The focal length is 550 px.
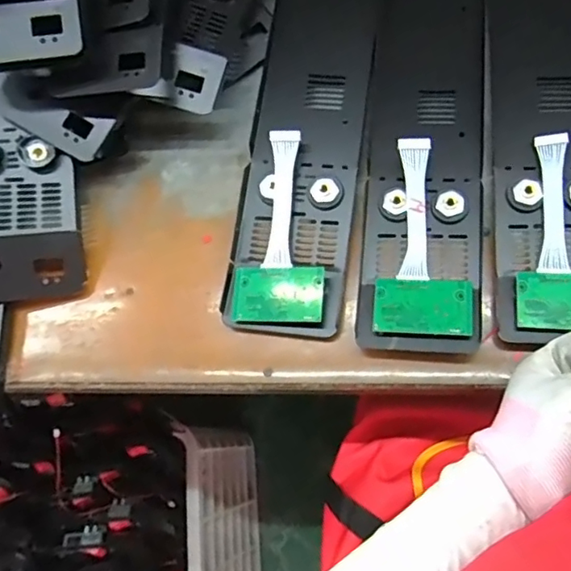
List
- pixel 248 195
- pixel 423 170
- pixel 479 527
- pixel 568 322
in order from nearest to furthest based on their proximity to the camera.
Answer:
pixel 479 527 → pixel 568 322 → pixel 423 170 → pixel 248 195

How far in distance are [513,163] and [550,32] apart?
0.445 ft

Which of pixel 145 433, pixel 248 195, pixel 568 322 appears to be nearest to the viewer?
pixel 568 322

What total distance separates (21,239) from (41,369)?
0.111 m

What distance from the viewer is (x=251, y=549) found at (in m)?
1.120

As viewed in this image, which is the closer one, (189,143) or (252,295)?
(252,295)

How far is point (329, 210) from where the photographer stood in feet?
1.528

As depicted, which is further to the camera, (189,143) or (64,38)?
(189,143)

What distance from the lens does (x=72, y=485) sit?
77.0 cm

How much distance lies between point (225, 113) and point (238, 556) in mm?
836

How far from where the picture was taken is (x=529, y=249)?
1.371ft

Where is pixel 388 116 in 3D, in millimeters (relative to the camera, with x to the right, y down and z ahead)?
(92, -150, 476)

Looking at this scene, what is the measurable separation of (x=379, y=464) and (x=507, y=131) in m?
0.336

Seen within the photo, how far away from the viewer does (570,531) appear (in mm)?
260

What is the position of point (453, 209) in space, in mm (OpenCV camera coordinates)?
(138, -63, 436)

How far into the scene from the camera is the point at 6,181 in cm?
51.1

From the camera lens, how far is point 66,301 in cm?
51.5

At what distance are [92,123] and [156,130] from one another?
6.4cm

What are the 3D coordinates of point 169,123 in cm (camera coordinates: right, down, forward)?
(-10.9, -15.7, 54.8)

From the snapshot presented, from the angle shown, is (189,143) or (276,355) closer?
(276,355)

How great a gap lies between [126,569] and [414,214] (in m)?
0.672

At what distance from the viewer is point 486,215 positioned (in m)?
0.434

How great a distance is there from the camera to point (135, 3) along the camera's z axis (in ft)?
1.511
